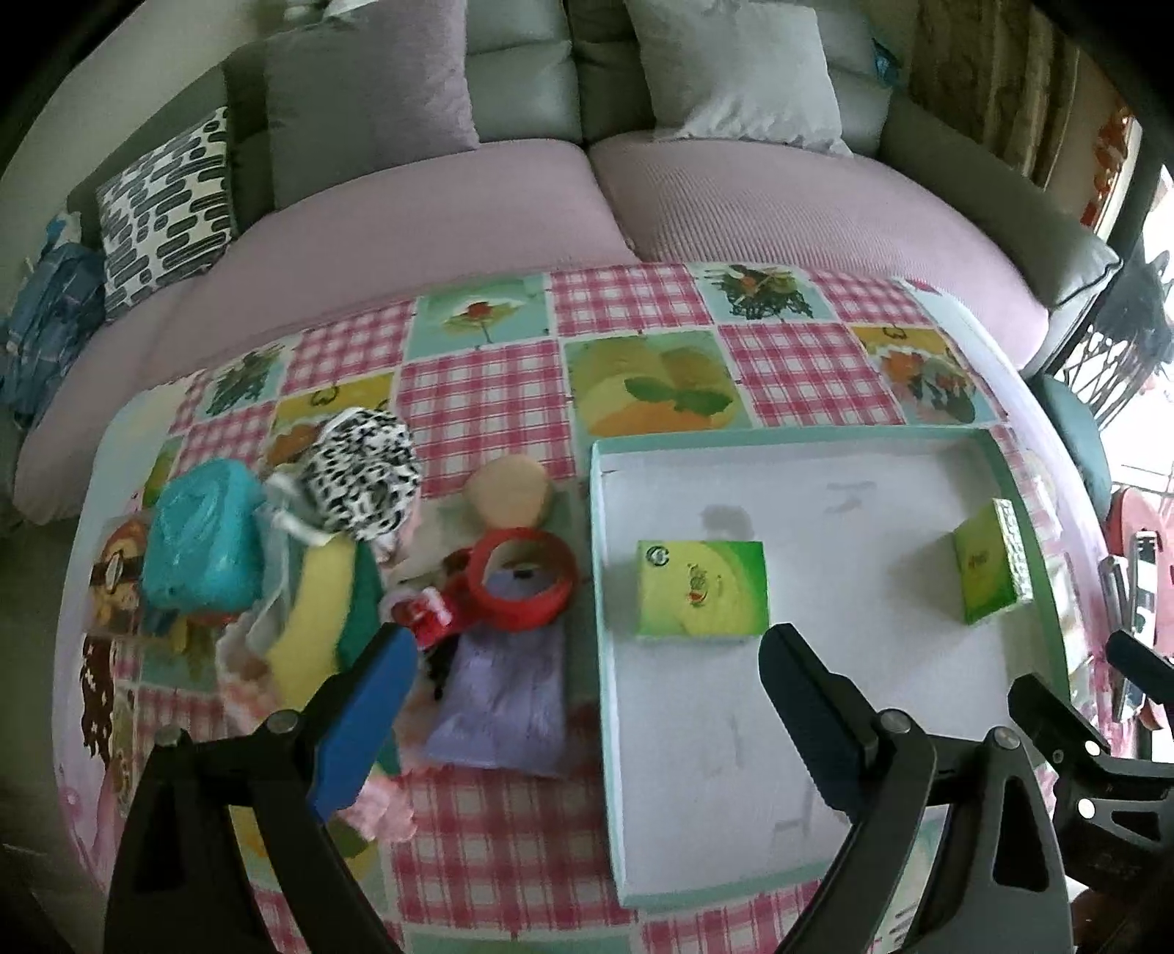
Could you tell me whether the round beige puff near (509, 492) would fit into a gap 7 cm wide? yep
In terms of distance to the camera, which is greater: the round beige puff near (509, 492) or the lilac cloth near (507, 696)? The farther one is the round beige puff.
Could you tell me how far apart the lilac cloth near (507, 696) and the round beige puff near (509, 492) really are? Somewhere around 10.8 cm.
